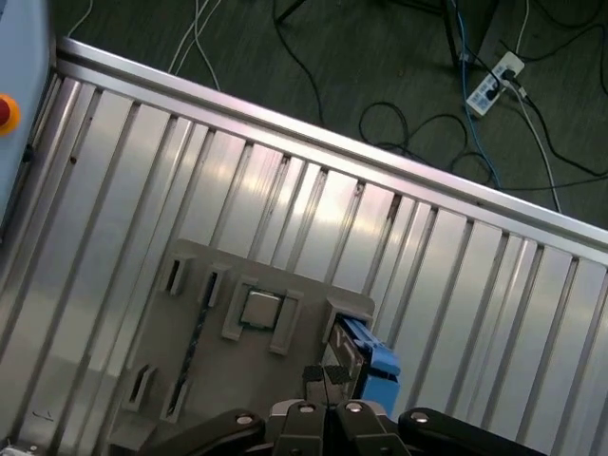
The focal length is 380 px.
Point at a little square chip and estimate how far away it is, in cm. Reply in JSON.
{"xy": [260, 308], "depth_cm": 35.7}
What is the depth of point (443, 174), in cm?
38.8
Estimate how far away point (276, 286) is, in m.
0.366
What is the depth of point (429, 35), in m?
1.249
